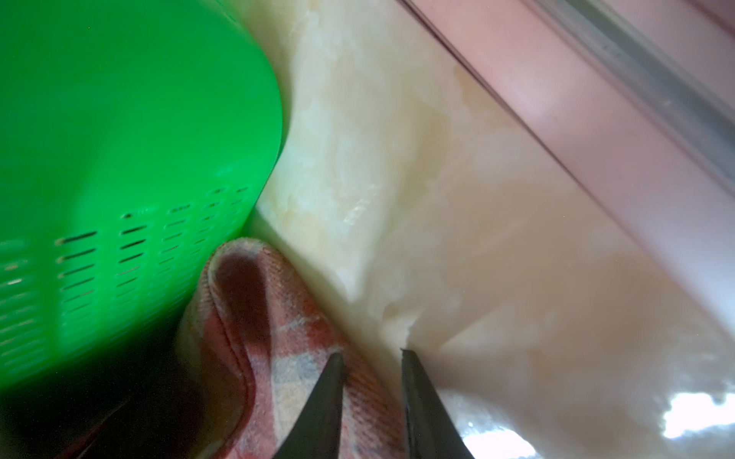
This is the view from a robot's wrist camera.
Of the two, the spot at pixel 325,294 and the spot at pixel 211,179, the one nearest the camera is the spot at pixel 211,179.
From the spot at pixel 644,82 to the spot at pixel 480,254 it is 0.049 meters.
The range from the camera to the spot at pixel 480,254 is 0.077 meters.
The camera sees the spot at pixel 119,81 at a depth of 0.055 meters.
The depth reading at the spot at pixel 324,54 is 0.096 meters.
